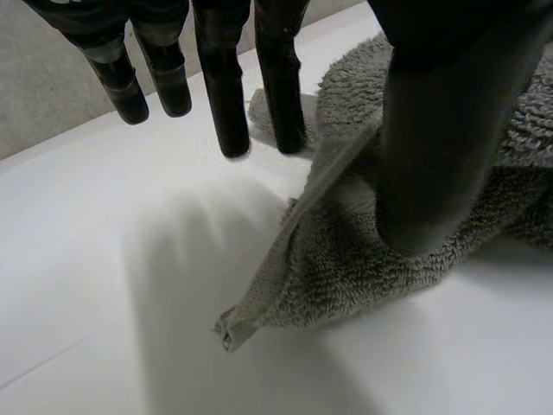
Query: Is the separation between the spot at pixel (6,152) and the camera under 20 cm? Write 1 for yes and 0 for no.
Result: 0
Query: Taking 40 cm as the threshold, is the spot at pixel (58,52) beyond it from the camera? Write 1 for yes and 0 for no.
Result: 1
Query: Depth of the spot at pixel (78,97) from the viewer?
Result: 57.5 cm
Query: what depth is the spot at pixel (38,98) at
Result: 55.1 cm
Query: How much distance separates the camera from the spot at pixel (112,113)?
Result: 58.5 cm
